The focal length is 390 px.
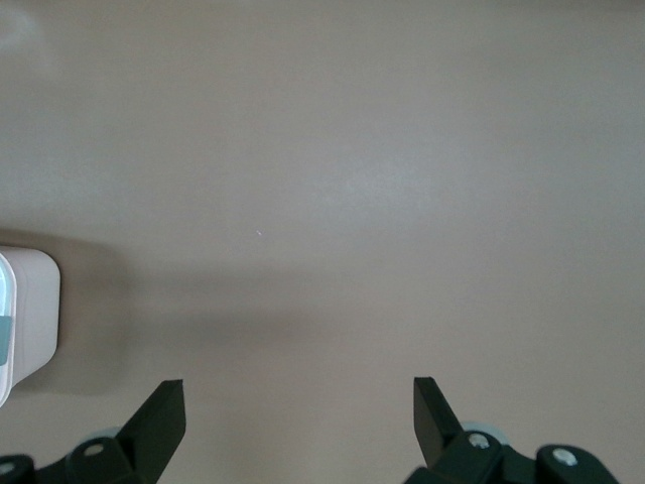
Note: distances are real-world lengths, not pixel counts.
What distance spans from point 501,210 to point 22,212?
780 mm

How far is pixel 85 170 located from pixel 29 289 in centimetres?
20.4

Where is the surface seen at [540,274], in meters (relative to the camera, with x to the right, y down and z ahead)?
(0.358, 0.052, 0.642)

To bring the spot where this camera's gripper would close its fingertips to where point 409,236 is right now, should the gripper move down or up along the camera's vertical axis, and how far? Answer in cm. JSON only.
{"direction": "up", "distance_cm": 7.1}

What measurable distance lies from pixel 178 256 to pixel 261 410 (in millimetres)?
292

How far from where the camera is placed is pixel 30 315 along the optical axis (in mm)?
544

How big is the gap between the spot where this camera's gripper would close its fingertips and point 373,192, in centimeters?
49.8

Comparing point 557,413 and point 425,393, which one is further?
point 557,413

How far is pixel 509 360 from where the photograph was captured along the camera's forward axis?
2.136 feet

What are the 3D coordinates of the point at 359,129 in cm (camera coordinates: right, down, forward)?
(5.5, -18.3, 62.5)

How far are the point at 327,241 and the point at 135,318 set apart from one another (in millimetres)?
341

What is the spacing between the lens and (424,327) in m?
0.646

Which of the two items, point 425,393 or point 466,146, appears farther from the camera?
point 466,146

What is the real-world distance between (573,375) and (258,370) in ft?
1.745

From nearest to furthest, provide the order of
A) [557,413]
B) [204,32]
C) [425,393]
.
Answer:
[425,393] → [204,32] → [557,413]

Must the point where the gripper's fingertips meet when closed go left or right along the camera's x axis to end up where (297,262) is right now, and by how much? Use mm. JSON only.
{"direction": "left", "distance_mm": 33}

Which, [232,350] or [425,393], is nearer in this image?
[425,393]

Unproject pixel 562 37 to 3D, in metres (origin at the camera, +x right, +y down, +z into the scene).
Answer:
(0.381, -0.330, 0.619)

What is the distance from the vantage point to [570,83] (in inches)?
24.54

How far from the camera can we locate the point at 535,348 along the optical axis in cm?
65.0

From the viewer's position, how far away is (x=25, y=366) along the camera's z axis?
544mm

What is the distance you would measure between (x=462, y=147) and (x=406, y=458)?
528 millimetres

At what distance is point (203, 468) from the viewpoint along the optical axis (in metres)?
0.657

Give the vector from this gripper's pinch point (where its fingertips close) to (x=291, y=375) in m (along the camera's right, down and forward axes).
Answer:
(-0.044, 0.160, 0.485)

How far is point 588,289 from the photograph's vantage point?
0.644m

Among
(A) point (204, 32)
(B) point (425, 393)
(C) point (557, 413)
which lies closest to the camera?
(B) point (425, 393)

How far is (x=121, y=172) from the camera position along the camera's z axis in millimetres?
626
